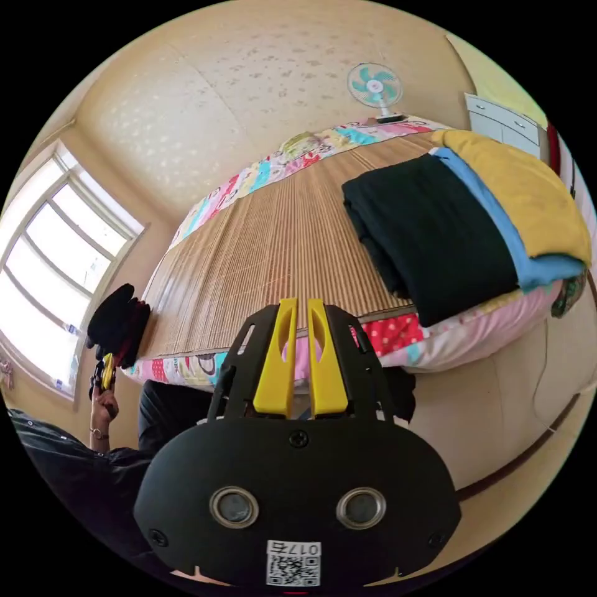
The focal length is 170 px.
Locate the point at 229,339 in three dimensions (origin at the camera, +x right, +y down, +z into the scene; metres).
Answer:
(-0.151, 0.076, 0.362)

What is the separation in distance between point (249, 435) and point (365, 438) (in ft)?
0.121

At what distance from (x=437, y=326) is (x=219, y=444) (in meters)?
0.273

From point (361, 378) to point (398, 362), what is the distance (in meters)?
0.200

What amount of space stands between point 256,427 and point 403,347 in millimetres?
234

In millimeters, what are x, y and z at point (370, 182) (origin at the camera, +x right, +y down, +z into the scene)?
(159, -266, 304)

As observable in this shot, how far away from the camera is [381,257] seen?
10.31 inches

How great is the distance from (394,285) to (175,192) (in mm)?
2104

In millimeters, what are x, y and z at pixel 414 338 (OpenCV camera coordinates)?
(164, 48, 210)

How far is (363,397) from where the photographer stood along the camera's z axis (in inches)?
2.39

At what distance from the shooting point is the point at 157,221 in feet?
4.852

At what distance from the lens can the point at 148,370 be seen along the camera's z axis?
19.63 inches

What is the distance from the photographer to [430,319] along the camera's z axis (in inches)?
7.50

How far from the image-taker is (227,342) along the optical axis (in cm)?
36.1

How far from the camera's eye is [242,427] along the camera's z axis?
46 mm

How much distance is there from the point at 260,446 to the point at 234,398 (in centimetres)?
2.4

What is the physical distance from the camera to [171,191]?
1287mm

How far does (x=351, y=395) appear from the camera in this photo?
0.062 metres
